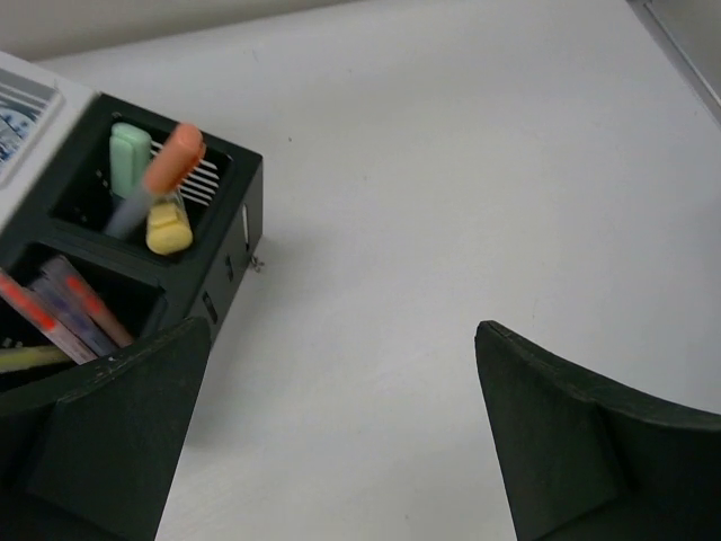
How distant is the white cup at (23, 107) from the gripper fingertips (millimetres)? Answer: 280
